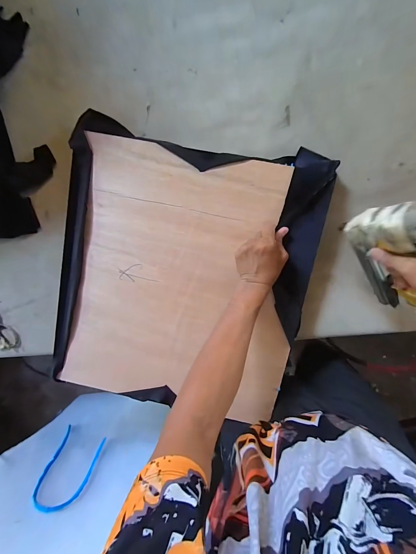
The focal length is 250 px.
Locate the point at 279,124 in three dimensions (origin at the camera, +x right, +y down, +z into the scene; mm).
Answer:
(146, -312, 515)

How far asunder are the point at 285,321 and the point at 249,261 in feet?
0.506

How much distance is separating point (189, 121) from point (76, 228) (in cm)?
32.8

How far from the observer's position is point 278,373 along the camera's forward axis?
1.780 feet

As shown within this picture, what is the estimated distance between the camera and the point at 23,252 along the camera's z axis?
642 millimetres

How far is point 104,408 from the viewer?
1.436 meters

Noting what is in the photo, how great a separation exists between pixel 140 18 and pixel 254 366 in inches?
29.95

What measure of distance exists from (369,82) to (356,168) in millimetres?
155

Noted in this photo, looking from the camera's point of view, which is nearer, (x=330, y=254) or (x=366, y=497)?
(x=366, y=497)

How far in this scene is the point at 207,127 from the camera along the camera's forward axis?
524mm

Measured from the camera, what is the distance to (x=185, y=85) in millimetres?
523

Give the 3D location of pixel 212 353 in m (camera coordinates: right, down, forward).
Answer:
(0.007, 0.117, 0.384)

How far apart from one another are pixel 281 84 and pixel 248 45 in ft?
0.344

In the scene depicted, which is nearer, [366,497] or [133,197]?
[366,497]

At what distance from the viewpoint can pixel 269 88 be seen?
20.03 inches

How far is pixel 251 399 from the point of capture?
0.555 metres

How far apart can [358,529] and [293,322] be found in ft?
1.053

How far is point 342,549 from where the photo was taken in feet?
0.703

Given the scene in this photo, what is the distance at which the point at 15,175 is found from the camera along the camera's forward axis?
0.593 m

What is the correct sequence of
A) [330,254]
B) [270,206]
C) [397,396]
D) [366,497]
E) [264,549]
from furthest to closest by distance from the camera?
[397,396], [330,254], [270,206], [366,497], [264,549]

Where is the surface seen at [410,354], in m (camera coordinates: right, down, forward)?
(1.013, 0.386, 1.261)

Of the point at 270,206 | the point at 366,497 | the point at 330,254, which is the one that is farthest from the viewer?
the point at 330,254

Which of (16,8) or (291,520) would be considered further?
(16,8)
